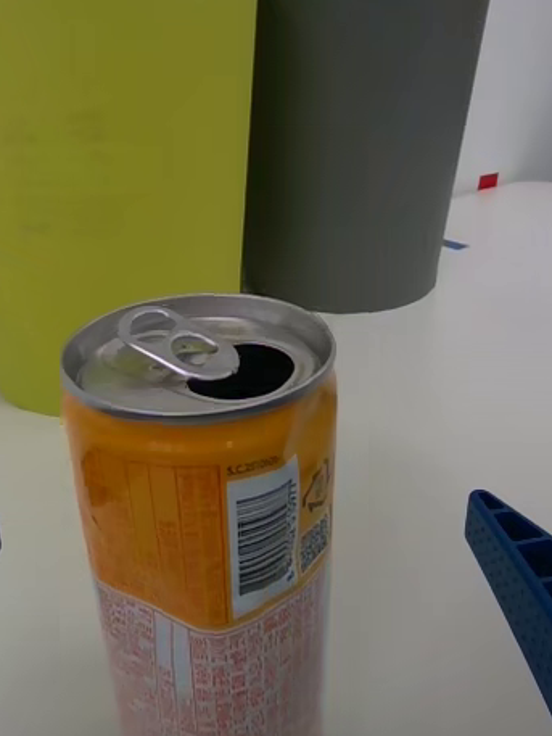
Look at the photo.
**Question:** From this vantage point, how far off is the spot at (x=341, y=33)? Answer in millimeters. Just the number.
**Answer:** 370

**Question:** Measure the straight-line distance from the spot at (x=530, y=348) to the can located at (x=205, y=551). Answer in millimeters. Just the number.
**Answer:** 353

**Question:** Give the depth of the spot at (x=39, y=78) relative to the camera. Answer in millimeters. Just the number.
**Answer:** 251

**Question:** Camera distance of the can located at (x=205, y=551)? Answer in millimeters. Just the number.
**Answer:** 110

